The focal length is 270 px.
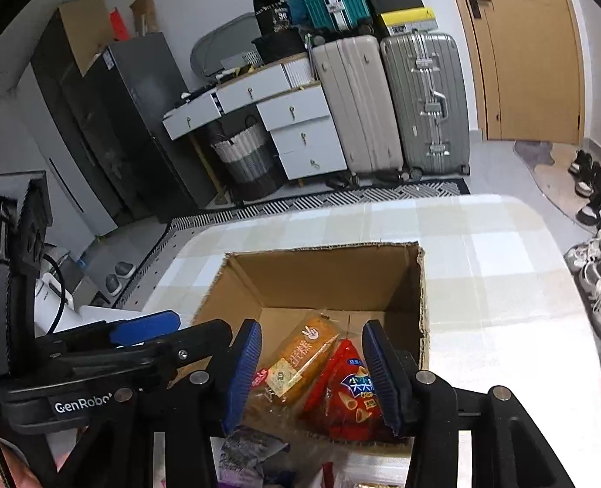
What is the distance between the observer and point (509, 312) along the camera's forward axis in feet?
0.769

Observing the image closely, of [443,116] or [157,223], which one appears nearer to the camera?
[443,116]

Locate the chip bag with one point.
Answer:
(349, 391)

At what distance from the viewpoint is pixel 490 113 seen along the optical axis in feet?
5.218

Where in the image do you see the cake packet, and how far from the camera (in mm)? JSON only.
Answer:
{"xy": [299, 360], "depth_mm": 239}

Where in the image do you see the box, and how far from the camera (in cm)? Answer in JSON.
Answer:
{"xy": [325, 273], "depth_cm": 27.6}

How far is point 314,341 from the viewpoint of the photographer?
0.250 m

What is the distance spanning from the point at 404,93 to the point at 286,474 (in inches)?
59.49

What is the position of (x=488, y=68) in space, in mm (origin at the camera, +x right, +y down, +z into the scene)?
(1398, -1388, 1328)

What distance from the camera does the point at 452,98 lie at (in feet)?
3.565

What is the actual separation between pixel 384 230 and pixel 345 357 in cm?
24.6

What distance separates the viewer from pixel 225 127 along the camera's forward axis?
1751 millimetres

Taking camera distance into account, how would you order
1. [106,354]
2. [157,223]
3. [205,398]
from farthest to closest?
[157,223], [106,354], [205,398]

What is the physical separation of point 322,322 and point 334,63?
1356 mm

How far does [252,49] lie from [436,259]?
6.292 ft

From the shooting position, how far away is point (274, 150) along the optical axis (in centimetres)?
186.0

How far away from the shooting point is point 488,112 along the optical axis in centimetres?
159.0

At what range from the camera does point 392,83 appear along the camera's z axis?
116.2 centimetres

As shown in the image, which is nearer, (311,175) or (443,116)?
(443,116)

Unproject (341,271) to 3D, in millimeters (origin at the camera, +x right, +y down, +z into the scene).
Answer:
(42, 28, 267)
